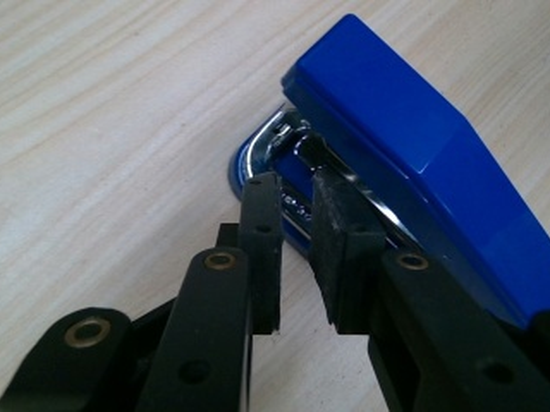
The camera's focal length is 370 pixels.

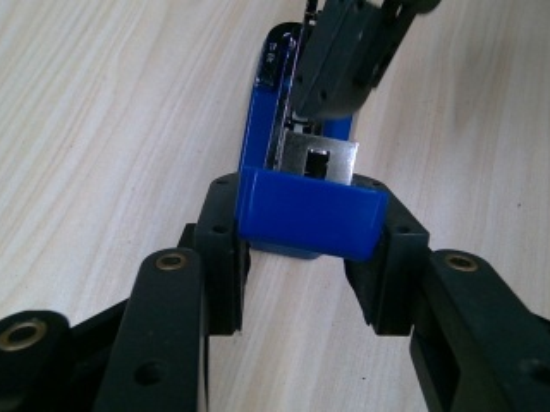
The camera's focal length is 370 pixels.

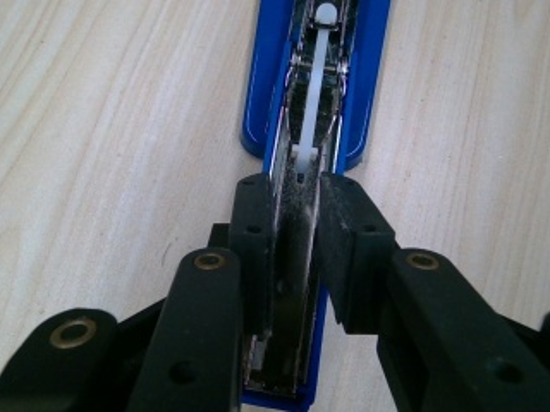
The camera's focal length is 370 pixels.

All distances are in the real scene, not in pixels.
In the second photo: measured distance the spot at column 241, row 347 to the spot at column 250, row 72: 15.3 centimeters
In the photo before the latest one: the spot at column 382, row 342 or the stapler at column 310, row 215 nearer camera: The stapler at column 310, row 215
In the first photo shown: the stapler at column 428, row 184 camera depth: 10.4 centimeters
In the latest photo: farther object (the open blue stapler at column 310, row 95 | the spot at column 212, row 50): The spot at column 212, row 50
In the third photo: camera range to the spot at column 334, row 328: 13.5 centimeters
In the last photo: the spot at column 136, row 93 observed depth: 15.7 centimeters
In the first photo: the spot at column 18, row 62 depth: 14.1 centimeters
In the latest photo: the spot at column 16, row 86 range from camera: 15.6 centimeters
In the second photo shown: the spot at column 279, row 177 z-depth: 7.9 centimeters
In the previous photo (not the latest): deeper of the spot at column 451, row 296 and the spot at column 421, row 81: The spot at column 421, row 81
